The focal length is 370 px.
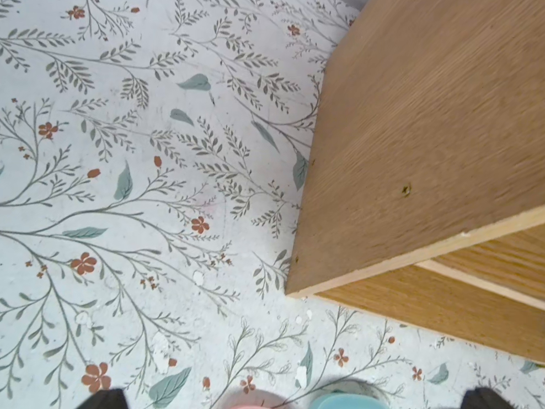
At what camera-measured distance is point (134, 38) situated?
1.167 feet

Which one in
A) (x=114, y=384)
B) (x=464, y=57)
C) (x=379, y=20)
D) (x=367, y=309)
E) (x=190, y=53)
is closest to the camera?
(x=464, y=57)

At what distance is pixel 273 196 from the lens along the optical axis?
1.150ft

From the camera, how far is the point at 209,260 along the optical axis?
31.6cm

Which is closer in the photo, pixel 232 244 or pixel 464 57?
pixel 464 57

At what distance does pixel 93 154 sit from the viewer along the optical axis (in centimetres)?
31.3

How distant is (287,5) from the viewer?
16.81 inches

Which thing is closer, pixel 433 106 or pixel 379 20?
pixel 433 106

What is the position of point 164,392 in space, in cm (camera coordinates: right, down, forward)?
(-7.6, 12.7, 27.8)

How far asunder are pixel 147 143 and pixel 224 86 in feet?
0.306

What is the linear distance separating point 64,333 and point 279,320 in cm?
15.6

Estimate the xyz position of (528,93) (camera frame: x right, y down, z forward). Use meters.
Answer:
(0.097, -0.039, 0.130)

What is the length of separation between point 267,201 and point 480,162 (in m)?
0.222

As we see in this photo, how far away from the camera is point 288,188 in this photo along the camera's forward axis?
14.09 inches

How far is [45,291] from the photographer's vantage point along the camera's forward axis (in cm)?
27.6

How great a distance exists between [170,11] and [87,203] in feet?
0.652

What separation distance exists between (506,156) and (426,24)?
0.124 meters

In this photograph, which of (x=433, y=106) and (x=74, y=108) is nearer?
(x=433, y=106)

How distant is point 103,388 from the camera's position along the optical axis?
0.269 m

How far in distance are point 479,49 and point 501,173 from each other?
2.60 inches

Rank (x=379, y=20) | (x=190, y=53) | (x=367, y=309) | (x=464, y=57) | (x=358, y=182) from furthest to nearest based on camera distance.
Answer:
(x=190, y=53) → (x=367, y=309) → (x=379, y=20) → (x=358, y=182) → (x=464, y=57)

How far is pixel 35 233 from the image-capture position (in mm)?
285

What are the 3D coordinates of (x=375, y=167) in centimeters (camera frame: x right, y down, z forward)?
(6.7, -2.3, 23.3)
